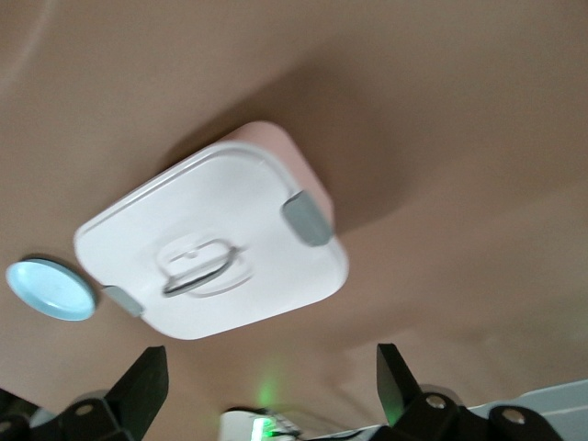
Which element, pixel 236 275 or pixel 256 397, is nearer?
pixel 236 275

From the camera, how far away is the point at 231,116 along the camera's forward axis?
48.7 cm

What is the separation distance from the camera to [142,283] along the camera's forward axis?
47.8 cm

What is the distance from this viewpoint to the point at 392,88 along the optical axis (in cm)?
43.8

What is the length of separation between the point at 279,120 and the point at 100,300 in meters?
0.592

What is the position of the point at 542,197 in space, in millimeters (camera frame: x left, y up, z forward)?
(-347, 34, 495)

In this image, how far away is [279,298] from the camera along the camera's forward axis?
464 mm

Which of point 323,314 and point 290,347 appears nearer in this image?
point 323,314

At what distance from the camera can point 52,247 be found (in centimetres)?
69.6

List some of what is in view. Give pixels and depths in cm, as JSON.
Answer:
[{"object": "box", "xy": [212, 243], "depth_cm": 42.0}, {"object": "blue plate", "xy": [50, 289], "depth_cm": 77.2}]

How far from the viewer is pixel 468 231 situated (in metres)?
0.544

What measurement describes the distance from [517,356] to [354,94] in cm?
62.0

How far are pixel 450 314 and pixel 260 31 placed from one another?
22.36 inches

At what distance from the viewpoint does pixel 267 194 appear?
0.369 meters

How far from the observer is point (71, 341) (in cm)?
89.8

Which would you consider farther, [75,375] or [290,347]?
[75,375]

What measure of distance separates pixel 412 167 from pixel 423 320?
328mm

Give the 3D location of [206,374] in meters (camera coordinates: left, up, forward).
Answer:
(0.228, -0.387, 0.898)
